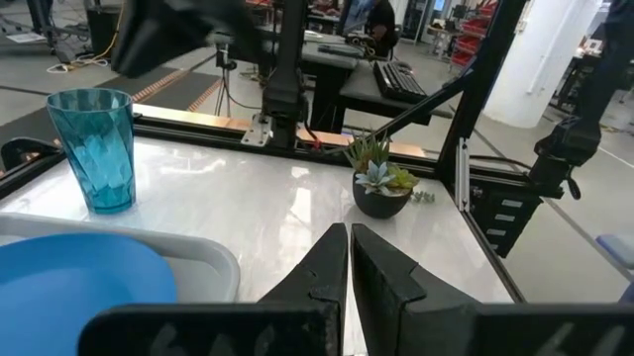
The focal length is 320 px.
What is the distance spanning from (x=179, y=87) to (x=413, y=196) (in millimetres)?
3647

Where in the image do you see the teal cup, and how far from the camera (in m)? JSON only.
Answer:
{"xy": [94, 148], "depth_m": 0.408}

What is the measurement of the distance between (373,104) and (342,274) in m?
1.00

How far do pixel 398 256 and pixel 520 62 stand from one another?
4378 mm

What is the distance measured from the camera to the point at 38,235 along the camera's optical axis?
1.288 feet

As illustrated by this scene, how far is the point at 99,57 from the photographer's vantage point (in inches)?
153.38

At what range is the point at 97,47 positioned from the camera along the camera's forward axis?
3.90 metres

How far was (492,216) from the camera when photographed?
2.505 ft

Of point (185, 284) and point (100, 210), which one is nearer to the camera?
point (185, 284)

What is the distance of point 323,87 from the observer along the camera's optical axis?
1.11 m

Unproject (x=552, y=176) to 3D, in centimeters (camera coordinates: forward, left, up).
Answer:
(72.1, -52.8, 1.1)

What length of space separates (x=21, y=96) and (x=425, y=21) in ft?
16.46

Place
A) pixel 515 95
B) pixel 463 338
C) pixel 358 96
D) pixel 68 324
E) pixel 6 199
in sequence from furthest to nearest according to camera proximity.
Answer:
pixel 515 95, pixel 358 96, pixel 6 199, pixel 68 324, pixel 463 338

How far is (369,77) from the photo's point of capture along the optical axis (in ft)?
4.06

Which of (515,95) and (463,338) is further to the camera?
(515,95)

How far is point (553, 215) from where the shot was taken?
94.44 inches

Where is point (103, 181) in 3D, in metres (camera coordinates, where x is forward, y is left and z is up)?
(0.436, 0.297, 0.000)

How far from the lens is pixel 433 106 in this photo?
2.204 ft
